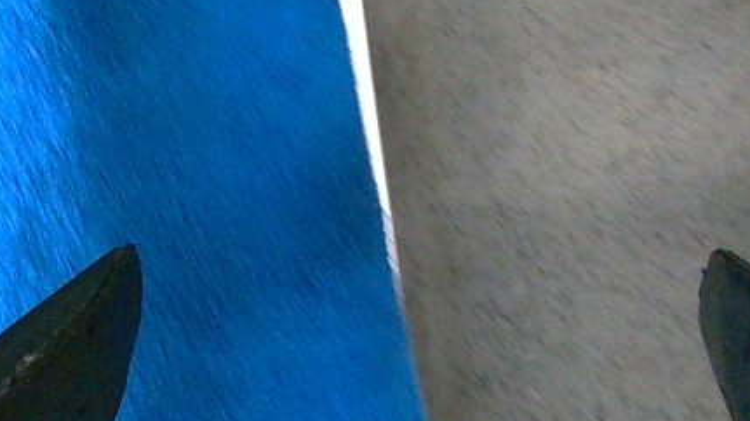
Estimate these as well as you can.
Are the gripper fingertips closer than 210 millimetres to the blue towel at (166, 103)? (yes/no) -> Yes.
